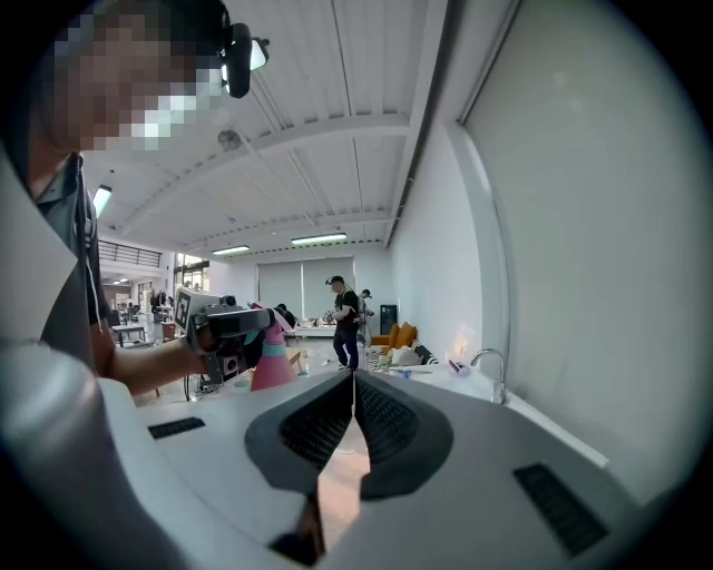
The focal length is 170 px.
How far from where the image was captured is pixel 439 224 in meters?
1.280

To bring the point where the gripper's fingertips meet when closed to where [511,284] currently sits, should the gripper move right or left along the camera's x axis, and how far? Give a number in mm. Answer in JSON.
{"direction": "right", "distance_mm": 833}

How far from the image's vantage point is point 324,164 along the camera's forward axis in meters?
1.713

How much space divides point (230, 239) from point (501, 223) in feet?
14.243

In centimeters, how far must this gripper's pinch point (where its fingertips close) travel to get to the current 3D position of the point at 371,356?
231.1

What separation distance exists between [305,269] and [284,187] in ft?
8.074

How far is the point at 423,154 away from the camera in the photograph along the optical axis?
136.2cm

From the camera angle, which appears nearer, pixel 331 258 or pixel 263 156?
pixel 263 156

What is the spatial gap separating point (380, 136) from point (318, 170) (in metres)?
0.853

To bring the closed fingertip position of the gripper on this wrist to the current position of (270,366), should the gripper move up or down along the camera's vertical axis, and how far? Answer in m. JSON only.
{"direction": "down", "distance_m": 0.053}

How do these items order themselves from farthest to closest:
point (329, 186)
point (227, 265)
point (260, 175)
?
point (227, 265) → point (329, 186) → point (260, 175)

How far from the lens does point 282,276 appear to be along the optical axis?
13.911ft

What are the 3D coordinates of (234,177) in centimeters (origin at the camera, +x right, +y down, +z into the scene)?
(-152.9, -134.2, 162.6)

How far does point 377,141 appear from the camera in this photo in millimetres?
1410

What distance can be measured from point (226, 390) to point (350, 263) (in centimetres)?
353.9

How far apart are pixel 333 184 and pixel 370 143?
0.824m

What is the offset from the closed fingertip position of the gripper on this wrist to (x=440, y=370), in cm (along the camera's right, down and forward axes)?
(53.7, 48.9, 83.2)

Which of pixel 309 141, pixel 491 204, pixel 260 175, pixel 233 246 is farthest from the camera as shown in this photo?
pixel 233 246

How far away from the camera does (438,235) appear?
4.341 ft

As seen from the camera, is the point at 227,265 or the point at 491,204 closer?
the point at 491,204

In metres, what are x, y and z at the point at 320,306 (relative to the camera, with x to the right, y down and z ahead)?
(-0.940, 0.568, 4.259)

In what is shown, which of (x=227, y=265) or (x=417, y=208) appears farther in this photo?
(x=227, y=265)

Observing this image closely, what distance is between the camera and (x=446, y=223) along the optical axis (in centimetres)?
115.5

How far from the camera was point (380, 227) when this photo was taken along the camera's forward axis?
357.1 cm

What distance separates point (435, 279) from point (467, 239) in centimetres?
62.8

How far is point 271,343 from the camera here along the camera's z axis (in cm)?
20.2

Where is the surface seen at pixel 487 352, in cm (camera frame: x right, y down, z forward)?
(52.1, 27.1, 54.9)
